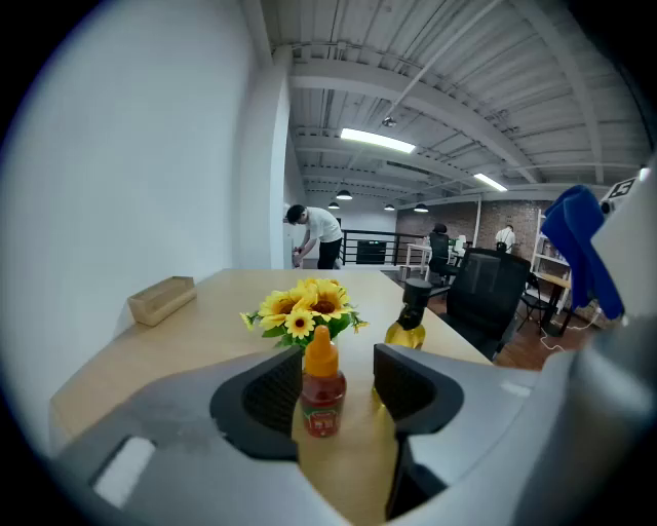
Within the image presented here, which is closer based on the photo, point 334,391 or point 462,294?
point 334,391

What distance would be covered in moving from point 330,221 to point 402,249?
319.2 cm

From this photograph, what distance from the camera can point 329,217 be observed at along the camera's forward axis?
2065mm

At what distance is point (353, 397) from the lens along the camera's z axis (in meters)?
0.21

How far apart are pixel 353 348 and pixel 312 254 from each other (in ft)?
17.30

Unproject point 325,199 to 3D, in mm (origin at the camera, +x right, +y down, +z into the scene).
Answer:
(-205, -2293, 5156)

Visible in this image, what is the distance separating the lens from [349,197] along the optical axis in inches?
171.17

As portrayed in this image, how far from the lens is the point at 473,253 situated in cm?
87.3

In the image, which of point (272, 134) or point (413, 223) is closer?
point (272, 134)

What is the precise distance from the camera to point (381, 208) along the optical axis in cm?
489.6

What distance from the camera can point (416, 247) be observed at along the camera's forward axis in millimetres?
3072

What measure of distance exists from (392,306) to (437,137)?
3.47 m

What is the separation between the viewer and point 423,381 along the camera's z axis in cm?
6.4

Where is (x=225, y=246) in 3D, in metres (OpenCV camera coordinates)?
(-0.690, -0.127, 0.888)

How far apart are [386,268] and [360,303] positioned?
133.31 inches

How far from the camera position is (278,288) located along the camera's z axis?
643 mm

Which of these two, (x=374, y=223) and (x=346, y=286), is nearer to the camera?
(x=346, y=286)

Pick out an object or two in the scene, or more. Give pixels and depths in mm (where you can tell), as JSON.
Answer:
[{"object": "wooden box", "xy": [160, 299]}, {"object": "black cap", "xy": [417, 293], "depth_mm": 165}, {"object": "orange cap", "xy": [321, 360], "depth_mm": 131}]
